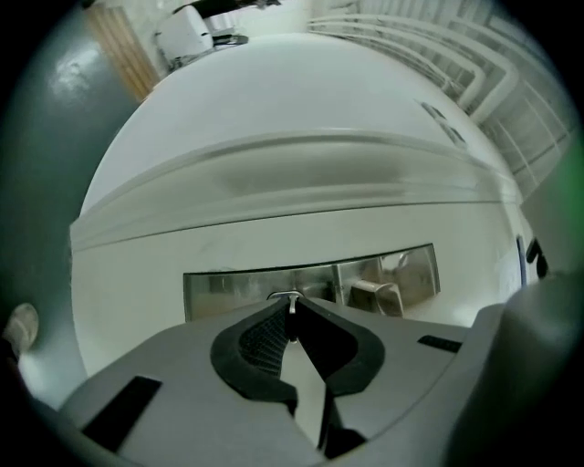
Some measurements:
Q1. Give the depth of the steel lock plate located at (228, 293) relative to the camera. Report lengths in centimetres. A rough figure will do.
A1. 13cm

